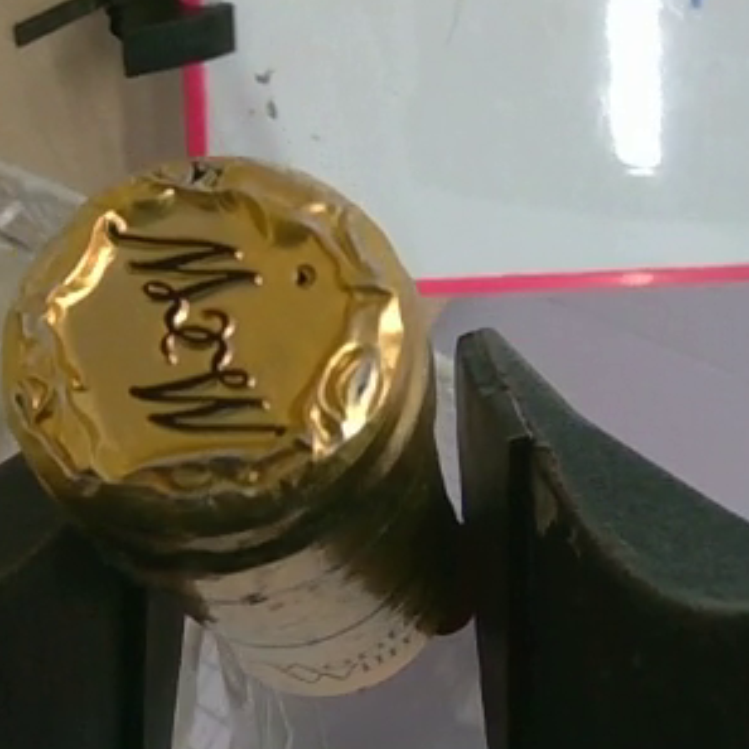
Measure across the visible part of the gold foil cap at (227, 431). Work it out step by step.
Actual size: about 3.3 cm
Endpoints: (25, 459), (435, 404)
Size in the image = sqrt((435 - 25)^2 + (459 - 404)^2) = 414 px
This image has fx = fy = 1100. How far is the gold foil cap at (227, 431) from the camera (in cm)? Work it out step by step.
Distance = focal length * actual size / size in the image = 1100 * 3.3 / 414 = 8.8 cm
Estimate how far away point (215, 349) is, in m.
0.086
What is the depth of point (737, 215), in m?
0.344
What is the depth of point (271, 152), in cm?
31.3
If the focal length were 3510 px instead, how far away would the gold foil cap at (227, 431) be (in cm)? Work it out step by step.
Distance = focal length * actual size / size in the image = 3510 * 3.3 / 414 = 28.0 cm
